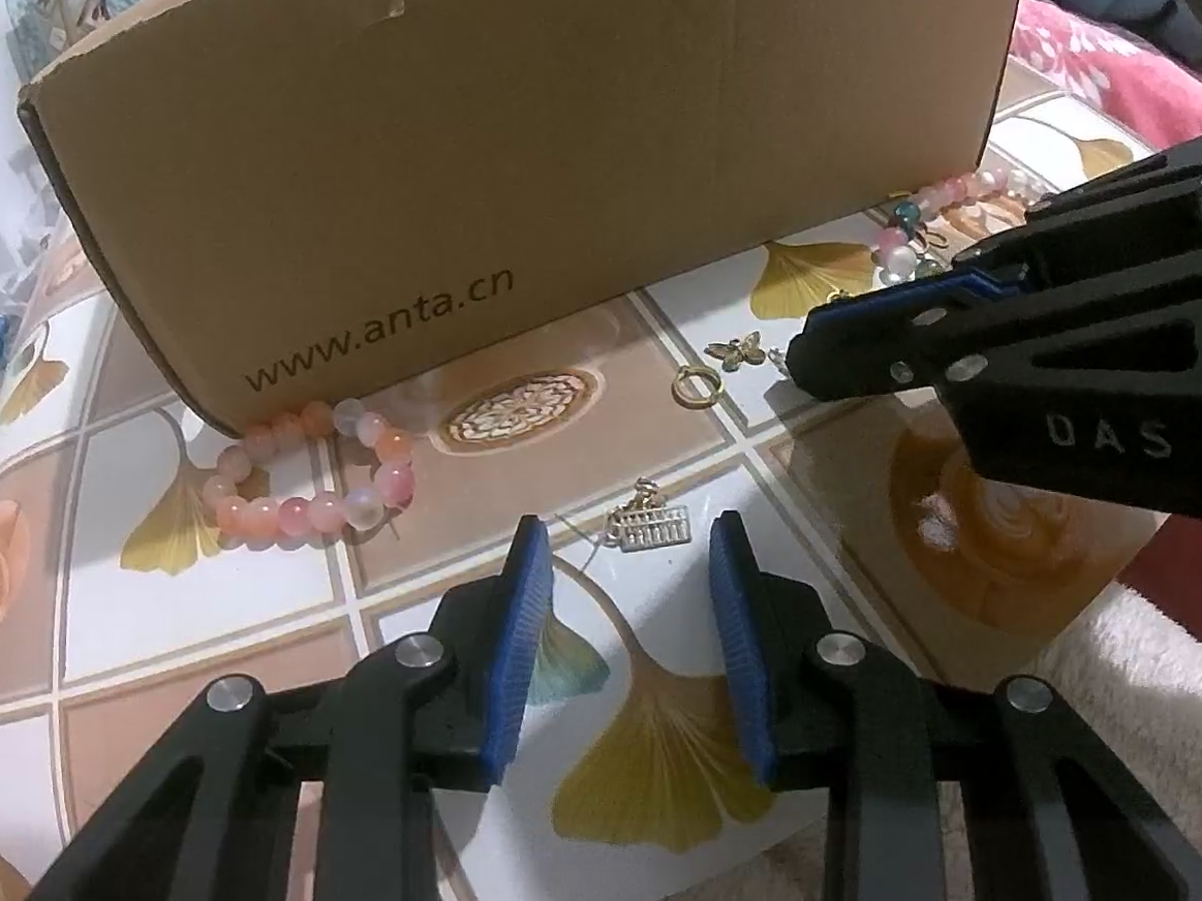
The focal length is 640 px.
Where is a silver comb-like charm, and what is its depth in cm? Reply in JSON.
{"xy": [650, 527], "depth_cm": 13.6}
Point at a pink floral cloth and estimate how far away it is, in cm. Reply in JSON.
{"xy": [1134, 72], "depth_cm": 29.2}
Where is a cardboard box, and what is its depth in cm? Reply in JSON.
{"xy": [524, 134], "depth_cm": 13.6}
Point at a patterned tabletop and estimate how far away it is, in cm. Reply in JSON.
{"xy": [245, 651], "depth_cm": 11.4}
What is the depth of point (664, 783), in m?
0.098
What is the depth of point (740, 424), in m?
0.154
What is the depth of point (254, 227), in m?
0.118
